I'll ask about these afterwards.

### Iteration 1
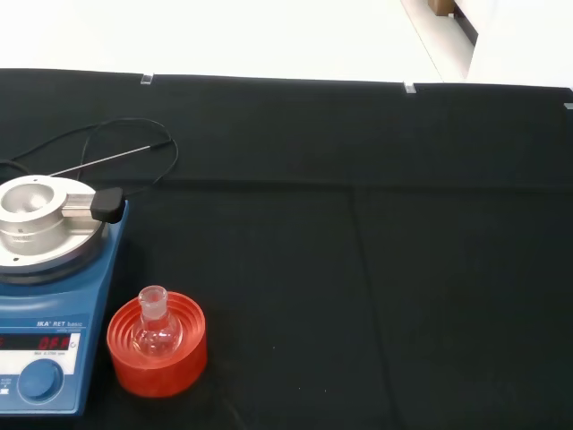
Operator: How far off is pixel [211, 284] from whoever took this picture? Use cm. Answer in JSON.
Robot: {"answer_cm": 65.9}
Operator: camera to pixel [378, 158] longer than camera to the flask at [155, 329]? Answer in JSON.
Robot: {"answer": true}
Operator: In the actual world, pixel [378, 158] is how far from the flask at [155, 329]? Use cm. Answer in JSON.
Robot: {"answer_cm": 48.7}

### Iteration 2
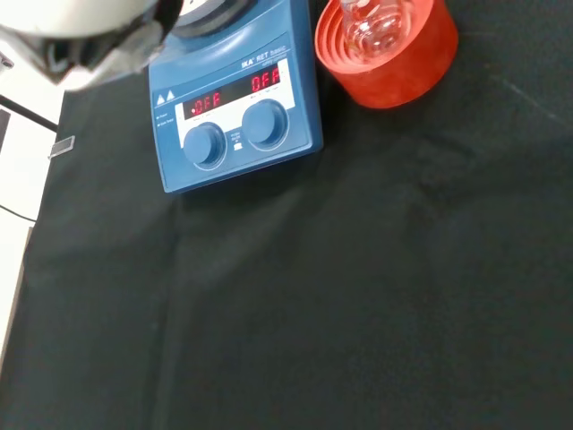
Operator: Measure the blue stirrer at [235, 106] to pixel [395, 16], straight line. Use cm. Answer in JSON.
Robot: {"answer_cm": 14.3}

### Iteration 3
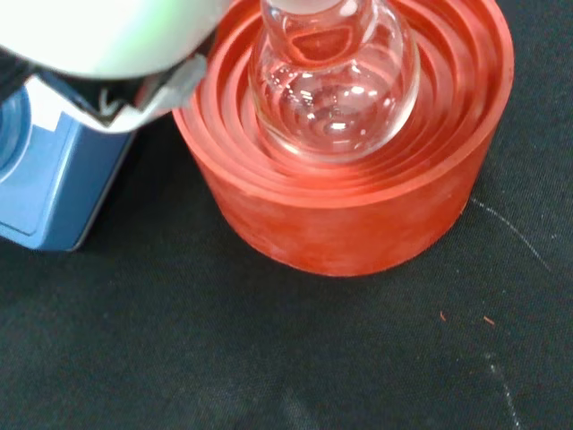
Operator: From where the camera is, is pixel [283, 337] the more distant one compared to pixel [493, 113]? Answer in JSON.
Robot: {"answer": true}
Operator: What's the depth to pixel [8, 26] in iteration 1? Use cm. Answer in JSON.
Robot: {"answer_cm": 281.8}
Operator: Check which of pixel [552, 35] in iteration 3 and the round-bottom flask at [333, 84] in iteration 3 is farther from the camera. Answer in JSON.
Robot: {"answer": "pixel [552, 35] in iteration 3"}
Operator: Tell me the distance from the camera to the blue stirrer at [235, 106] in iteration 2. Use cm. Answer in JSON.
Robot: {"answer_cm": 45.3}
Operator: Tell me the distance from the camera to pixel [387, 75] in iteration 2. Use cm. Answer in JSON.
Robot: {"answer_cm": 38.5}
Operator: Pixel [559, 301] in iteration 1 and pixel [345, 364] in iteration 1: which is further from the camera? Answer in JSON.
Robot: {"answer": "pixel [559, 301] in iteration 1"}
